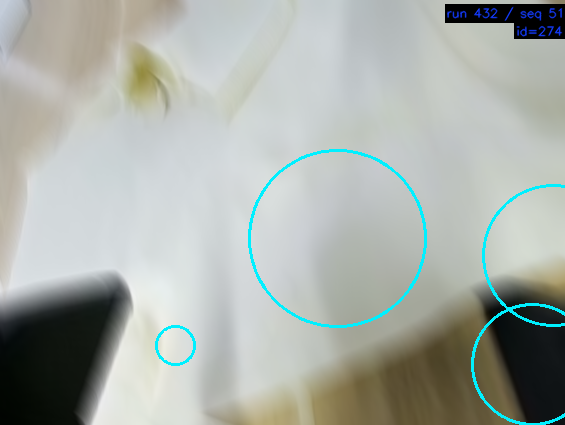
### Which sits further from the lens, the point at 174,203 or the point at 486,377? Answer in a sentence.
The more distant is the point at 174,203.

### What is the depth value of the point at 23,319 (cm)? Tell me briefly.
About 6 centimeters from the camera.

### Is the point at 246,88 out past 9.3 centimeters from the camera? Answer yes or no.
yes

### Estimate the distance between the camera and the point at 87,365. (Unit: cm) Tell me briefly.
Depth: 8 centimeters.

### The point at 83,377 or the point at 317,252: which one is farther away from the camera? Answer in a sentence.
The point at 317,252 lies farther out.

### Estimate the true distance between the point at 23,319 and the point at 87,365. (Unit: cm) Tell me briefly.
Looks like 2 centimeters.

